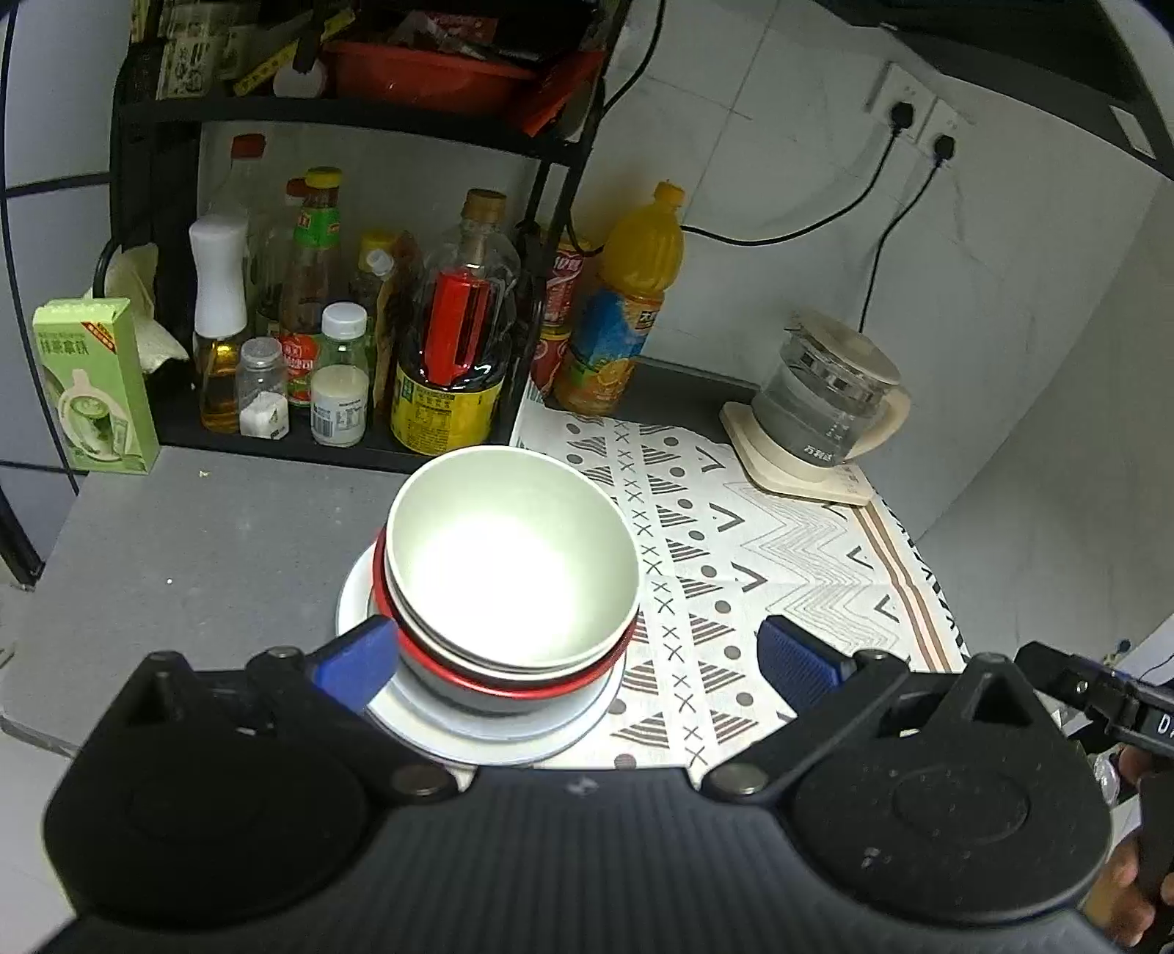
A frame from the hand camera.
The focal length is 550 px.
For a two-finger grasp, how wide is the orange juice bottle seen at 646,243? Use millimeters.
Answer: Approx. 67 mm
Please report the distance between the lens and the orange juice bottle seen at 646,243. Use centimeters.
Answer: Approx. 51.1 cm
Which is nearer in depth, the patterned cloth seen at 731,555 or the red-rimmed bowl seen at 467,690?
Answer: The red-rimmed bowl
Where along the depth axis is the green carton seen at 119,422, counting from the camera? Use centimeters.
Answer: Approx. 34.9 cm
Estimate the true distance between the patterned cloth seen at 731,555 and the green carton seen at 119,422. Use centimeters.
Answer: Approx. 60.3 cm
